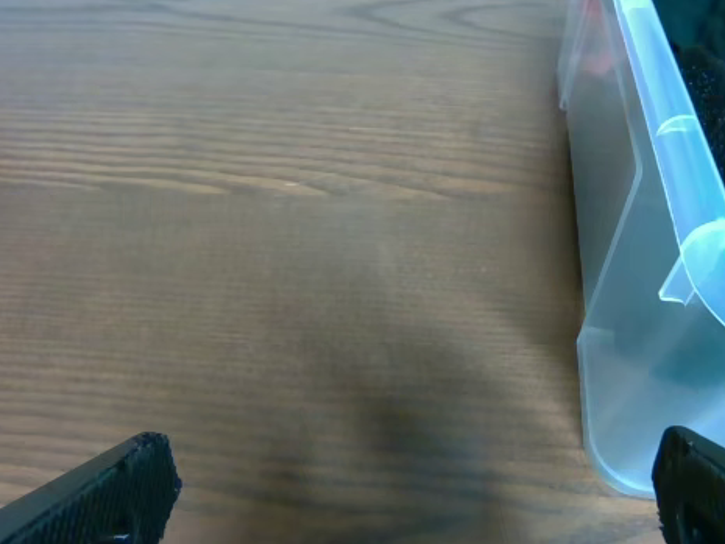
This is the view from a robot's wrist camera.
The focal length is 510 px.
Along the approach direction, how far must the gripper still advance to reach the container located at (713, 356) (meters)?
Approximately 0.038 meters

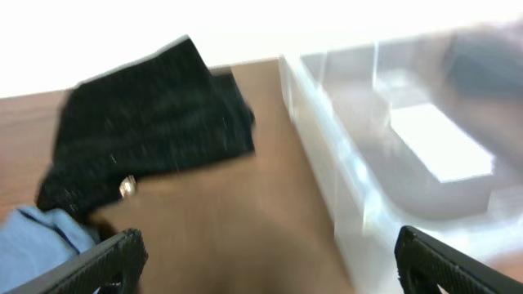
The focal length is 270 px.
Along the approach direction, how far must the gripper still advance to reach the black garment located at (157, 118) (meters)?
Approximately 0.260 meters

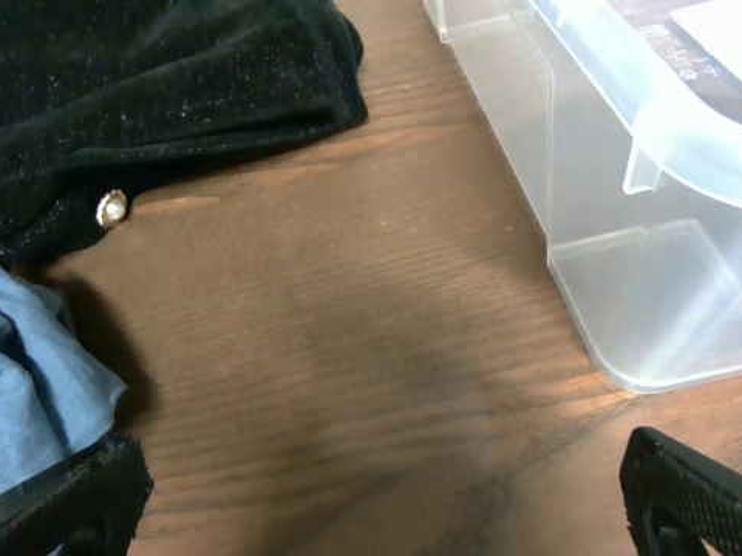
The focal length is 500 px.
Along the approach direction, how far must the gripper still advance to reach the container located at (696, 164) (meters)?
Approximately 0.034 meters

